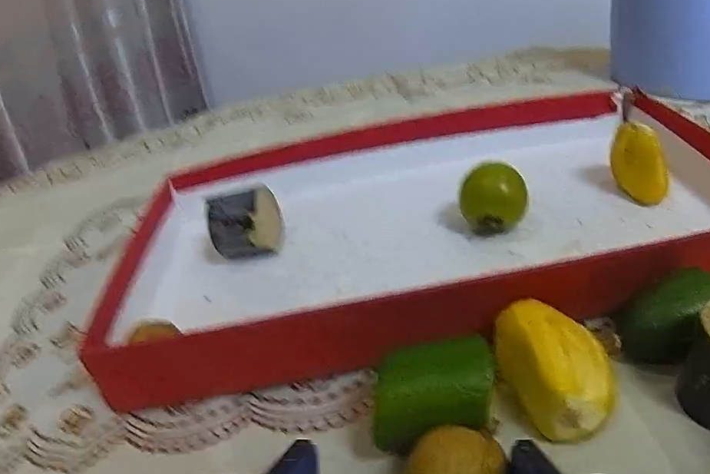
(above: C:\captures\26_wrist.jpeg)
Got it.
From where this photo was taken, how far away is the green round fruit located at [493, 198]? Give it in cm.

approximately 27.1 centimetres

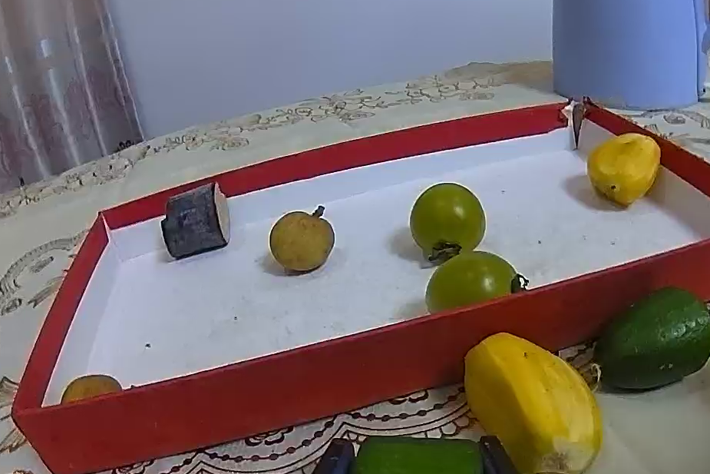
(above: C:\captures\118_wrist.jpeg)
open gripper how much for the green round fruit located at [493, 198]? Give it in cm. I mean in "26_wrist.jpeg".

approximately 3.4 centimetres

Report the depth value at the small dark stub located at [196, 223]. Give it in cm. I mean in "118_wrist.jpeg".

approximately 29.3 centimetres

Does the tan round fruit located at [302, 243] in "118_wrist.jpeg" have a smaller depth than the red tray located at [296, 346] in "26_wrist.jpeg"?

no

